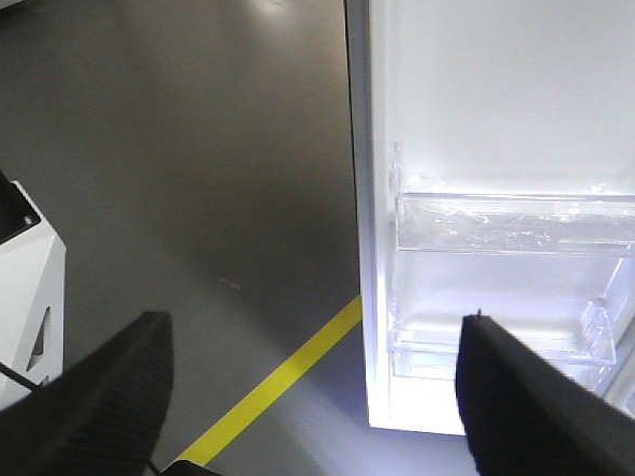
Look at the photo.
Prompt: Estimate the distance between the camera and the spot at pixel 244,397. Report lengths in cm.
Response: 121.5 centimeters

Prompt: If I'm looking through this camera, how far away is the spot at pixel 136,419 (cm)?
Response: 9.9 centimeters

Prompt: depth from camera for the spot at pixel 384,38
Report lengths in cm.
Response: 40.9 centimeters

